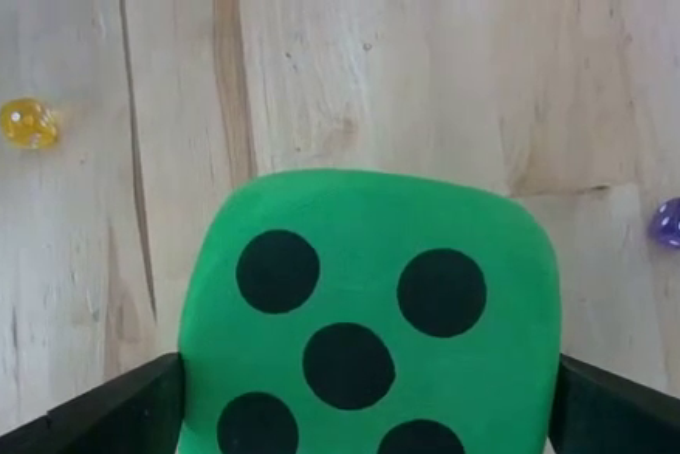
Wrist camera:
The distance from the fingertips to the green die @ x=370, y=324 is 16mm.
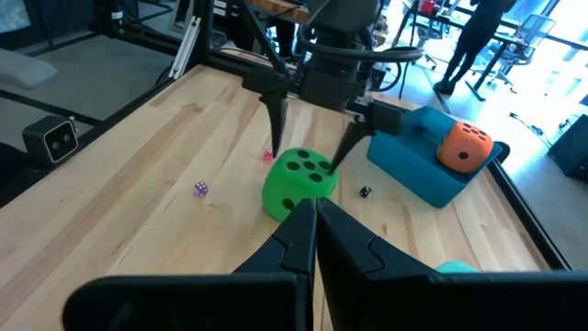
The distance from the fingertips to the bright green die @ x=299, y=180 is 248mm.
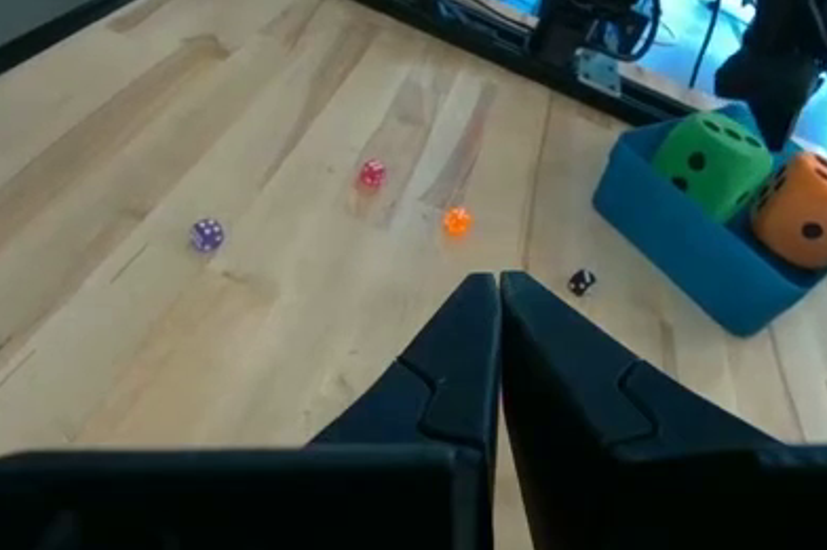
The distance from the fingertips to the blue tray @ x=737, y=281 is 445mm.
